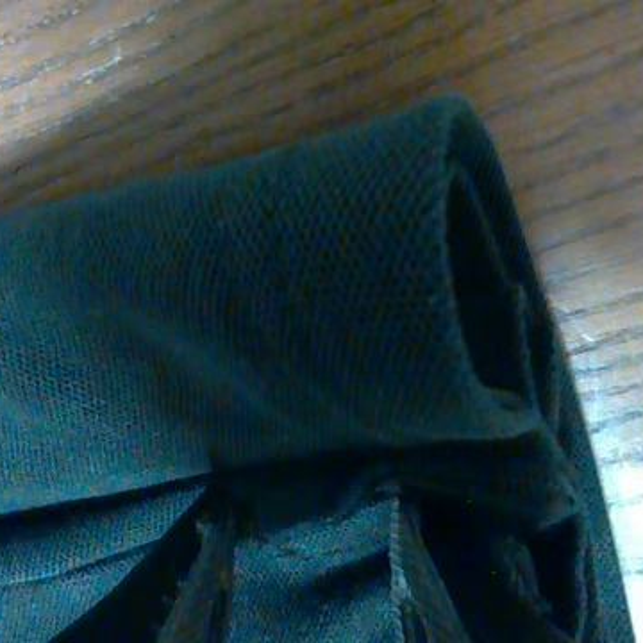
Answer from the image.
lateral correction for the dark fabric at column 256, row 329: Left by 0.7 cm
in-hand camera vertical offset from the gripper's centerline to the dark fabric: Up by 3.8 cm
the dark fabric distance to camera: 7.7 cm
